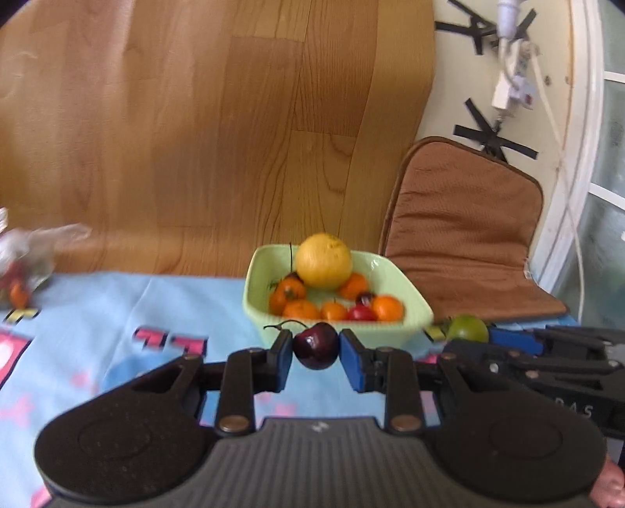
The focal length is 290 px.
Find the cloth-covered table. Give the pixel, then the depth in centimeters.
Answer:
(98,313), 25.5 centimeters

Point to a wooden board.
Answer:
(215, 129)

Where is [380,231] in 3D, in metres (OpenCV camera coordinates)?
(0.096, -0.060, 0.455)

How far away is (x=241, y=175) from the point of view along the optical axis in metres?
0.37

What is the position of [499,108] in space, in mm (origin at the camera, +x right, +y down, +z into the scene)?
(297, -265, 361)

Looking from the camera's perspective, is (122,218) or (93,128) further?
(122,218)

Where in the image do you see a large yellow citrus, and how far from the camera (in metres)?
(323, 260), 0.324 metres

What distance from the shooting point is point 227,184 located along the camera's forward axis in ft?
1.21

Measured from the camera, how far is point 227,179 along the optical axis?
1.195 feet

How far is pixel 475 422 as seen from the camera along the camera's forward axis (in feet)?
0.17

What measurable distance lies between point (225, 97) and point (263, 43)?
0.273ft

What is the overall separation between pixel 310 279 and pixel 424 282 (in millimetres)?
194

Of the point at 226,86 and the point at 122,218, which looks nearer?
the point at 226,86

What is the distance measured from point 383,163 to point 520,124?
0.31 metres

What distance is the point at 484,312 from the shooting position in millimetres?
355

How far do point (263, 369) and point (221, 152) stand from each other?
0.32 m

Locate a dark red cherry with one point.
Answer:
(315, 348)

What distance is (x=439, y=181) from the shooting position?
412 millimetres

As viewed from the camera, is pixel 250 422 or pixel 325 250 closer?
pixel 250 422

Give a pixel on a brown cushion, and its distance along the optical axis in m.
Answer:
[465, 231], 0.463 m

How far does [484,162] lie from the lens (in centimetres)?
41.1

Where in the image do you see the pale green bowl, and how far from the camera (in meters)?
(414, 303), 0.292 meters

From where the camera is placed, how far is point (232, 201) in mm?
384
